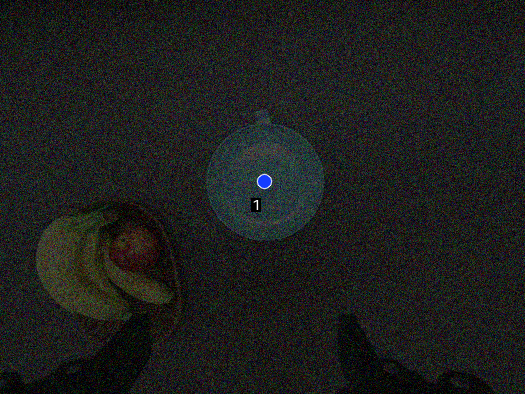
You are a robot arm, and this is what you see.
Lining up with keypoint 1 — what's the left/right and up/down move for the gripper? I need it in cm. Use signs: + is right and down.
[0.9, -6.0]
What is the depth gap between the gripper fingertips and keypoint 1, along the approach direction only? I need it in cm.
39.4
